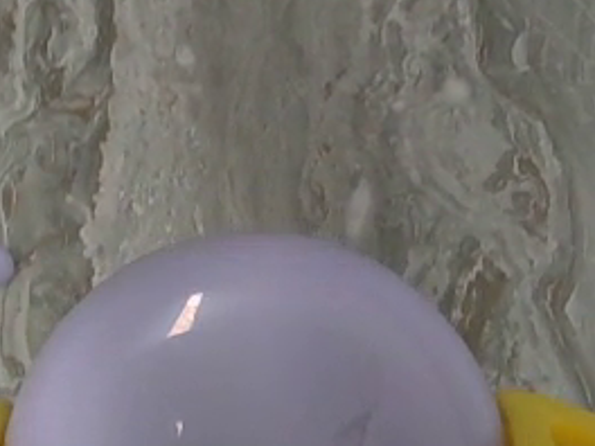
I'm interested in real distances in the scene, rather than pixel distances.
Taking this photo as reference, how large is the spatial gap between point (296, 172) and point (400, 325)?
0.349m

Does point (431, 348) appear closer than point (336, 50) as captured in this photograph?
Yes

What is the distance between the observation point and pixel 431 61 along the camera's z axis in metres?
0.505

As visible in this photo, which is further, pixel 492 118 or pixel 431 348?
pixel 492 118

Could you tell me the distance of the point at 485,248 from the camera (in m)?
0.483

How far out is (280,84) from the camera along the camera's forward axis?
44.0 centimetres

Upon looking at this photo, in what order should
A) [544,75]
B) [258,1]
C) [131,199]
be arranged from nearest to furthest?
[131,199], [258,1], [544,75]

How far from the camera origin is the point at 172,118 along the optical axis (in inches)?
15.78

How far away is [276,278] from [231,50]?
36.0 cm

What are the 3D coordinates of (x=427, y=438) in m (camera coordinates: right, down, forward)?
(0.011, 0.019, 0.081)

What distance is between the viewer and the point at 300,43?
456mm

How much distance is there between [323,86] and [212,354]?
385mm

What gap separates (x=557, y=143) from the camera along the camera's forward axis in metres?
0.544

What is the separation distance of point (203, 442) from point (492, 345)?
0.403m

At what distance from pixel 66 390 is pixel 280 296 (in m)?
0.021

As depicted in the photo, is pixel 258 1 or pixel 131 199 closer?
pixel 131 199

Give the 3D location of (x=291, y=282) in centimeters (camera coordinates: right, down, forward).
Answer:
(-0.1, 0.5, 8.2)

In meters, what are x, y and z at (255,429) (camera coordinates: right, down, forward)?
(-0.004, 0.018, 0.079)

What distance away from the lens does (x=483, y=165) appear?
19.76 inches

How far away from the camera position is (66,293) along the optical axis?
0.351 meters

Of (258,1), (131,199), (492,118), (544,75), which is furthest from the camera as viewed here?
(544,75)

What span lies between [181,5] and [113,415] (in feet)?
1.201

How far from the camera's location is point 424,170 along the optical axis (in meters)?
0.476
